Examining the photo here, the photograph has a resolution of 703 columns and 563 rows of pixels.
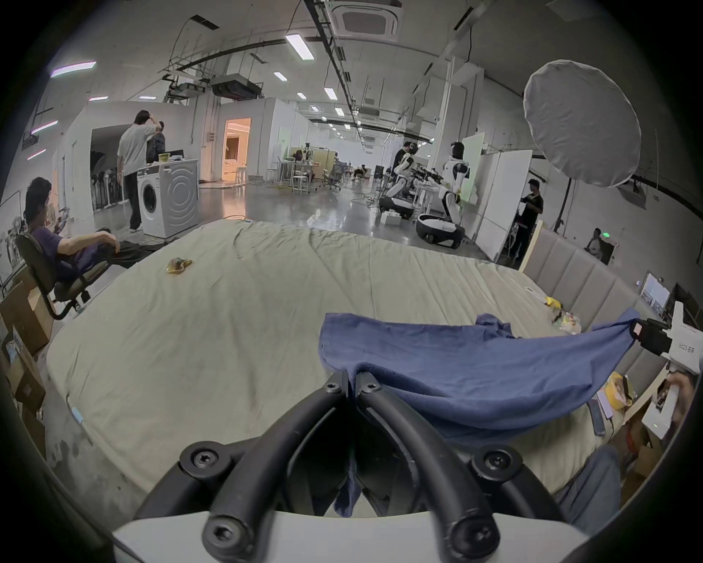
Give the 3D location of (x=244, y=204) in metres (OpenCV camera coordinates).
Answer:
(-2.108, -1.535, 3.582)

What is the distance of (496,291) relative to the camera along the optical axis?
2.605 feet

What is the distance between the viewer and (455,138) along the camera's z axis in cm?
443.2

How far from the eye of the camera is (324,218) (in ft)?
10.834

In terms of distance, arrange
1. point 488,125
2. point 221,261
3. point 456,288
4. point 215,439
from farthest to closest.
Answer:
1. point 488,125
2. point 456,288
3. point 221,261
4. point 215,439

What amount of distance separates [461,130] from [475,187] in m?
2.825

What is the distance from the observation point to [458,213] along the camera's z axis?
2.740m

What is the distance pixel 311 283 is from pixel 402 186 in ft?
12.460

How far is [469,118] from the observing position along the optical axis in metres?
4.074

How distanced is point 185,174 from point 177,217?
49.7cm

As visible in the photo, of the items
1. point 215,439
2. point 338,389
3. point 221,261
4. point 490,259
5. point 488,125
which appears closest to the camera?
point 338,389

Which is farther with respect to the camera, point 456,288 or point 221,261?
point 456,288

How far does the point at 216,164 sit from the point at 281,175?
2.434 metres

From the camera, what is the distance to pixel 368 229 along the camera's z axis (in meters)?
3.064

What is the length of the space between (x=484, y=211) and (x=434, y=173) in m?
1.404

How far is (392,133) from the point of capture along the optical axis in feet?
19.134

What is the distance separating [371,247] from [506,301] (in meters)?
0.651

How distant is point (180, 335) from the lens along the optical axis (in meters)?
0.345

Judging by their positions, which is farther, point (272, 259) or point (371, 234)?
point (371, 234)

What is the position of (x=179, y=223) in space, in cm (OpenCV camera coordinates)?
(-197.5, -67.7, 180.3)

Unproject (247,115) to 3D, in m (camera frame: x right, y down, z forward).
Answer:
(-3.368, -5.381, 4.737)

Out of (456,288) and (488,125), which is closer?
(456,288)

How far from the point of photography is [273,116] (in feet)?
15.892
